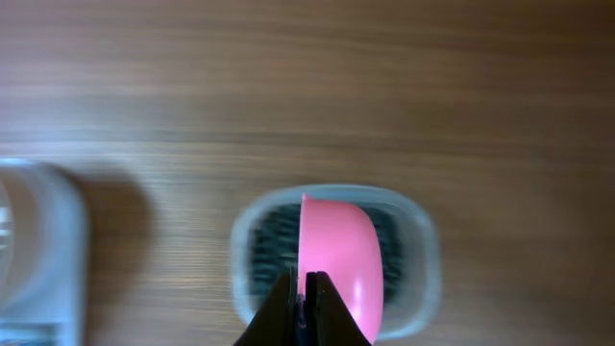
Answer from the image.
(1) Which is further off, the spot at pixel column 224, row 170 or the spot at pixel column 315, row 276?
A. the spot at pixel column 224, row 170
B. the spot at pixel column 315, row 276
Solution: A
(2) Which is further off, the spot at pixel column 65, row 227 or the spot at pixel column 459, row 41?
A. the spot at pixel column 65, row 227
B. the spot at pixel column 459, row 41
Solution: B
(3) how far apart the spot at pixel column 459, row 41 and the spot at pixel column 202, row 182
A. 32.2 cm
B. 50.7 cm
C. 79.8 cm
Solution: A
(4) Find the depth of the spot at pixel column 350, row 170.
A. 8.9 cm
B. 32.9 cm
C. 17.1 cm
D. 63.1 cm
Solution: B
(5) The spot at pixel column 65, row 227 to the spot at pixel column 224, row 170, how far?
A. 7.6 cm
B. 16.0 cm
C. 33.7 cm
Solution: B
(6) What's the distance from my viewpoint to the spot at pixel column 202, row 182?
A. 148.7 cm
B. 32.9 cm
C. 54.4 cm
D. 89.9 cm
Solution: B
